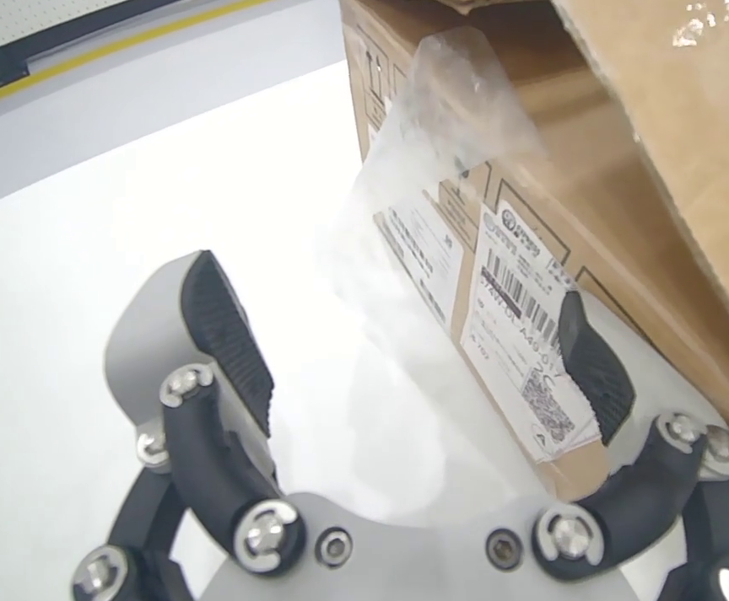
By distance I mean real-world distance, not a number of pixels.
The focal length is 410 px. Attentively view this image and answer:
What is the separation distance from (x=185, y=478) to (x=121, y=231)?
320mm

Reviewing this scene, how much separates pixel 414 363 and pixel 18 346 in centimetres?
27.0

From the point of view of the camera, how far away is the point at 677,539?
0.184 meters

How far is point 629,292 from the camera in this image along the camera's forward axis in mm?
89

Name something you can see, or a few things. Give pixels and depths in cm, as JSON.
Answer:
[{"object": "smooth white table", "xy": [22, 343], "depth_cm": 29.6}]

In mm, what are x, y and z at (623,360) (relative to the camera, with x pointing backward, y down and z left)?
(-82, 13, -56)

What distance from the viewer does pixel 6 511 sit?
24.4 cm

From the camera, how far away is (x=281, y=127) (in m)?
0.381

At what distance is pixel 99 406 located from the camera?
0.268 metres

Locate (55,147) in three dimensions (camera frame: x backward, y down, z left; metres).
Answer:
(-1.422, -0.521, 1.055)

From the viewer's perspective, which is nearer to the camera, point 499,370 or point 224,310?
point 224,310

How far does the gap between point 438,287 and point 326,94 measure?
275 millimetres

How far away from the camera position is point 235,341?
4.33 inches

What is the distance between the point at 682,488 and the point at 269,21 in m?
2.193

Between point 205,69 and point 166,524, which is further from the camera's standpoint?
point 205,69

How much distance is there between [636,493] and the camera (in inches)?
2.46

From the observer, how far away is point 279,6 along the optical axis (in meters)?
1.831

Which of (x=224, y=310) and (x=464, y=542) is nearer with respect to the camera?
(x=464, y=542)
